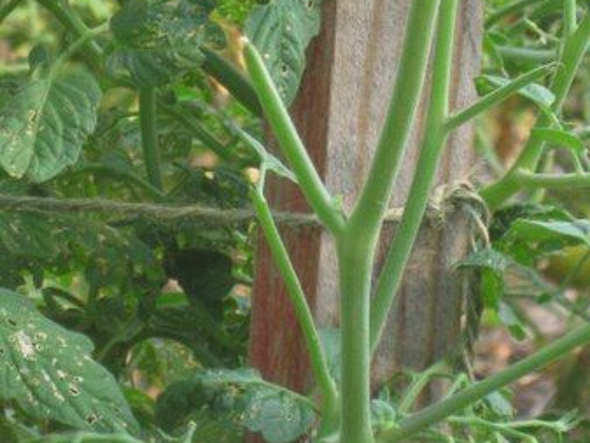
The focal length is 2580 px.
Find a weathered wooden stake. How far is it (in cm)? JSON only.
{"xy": [370, 4], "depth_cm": 72.7}
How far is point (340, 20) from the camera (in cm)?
72.0
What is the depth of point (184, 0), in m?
0.724
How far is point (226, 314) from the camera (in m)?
0.807
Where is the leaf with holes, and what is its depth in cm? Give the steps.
Pixel: (238, 403)
Endpoints: (163, 393), (314, 415)
Size in pixels = sqrt((314 - 163)^2 + (415 - 393)^2) = 153 px
Real size: about 4.1 cm
Distance from the camera = focal length * real size / size in pixels = 2580 * 4.1 / 153 = 69.1 cm
